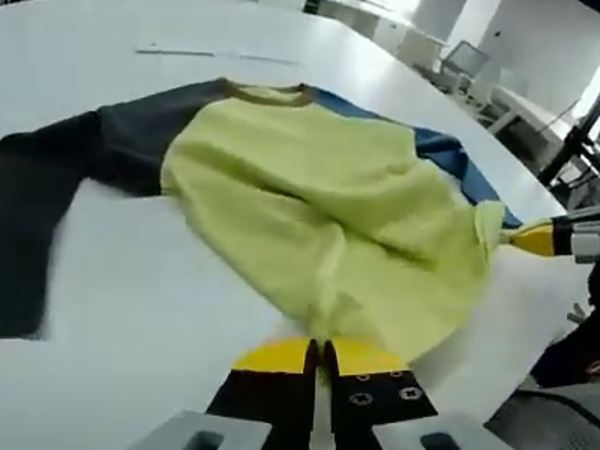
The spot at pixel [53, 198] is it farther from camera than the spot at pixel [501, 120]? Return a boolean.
False
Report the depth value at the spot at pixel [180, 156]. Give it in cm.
That's 25.2 centimetres.
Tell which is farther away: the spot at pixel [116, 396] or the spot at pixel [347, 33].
The spot at pixel [347, 33], it's more distant.
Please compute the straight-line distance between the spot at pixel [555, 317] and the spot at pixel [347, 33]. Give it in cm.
I'd say 100.1 centimetres.
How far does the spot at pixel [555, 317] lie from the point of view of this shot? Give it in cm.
Depth: 25.9 centimetres.
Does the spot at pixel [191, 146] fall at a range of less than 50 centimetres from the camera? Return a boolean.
True
